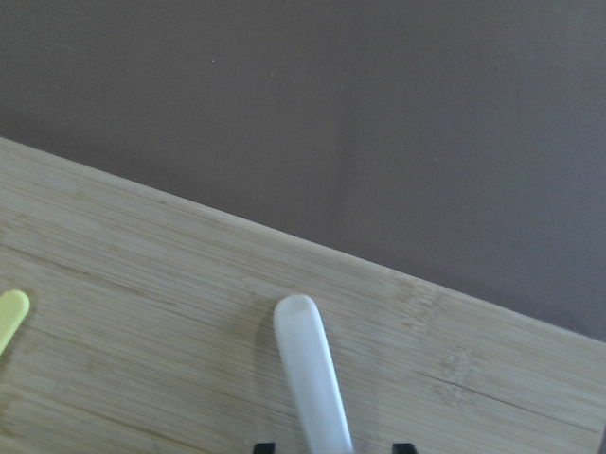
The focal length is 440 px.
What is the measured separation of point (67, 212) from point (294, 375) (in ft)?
0.339

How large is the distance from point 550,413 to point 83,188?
19.7cm

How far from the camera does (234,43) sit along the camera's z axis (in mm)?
187

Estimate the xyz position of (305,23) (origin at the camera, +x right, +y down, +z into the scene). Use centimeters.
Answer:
(0.1, -8.8, 18.8)

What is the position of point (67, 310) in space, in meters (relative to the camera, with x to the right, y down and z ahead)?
(-0.087, 0.030, 0.163)

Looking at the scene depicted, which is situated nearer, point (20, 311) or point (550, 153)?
point (20, 311)

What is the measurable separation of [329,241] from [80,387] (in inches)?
4.31

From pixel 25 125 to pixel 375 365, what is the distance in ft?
0.564

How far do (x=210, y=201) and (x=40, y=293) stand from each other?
72 mm

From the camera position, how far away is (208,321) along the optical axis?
0.541 ft

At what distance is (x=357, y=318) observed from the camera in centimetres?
16.7

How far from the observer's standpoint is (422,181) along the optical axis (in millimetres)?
186

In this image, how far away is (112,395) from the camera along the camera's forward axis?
0.162 metres

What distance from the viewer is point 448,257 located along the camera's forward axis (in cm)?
18.5

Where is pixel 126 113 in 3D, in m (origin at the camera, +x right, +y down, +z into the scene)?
(-0.074, -0.048, 0.184)

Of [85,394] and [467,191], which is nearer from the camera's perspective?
[85,394]

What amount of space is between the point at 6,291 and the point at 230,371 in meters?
0.087

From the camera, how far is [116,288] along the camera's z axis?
0.539 ft

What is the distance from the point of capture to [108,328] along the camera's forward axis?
16.3cm

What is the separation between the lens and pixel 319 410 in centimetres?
15.2
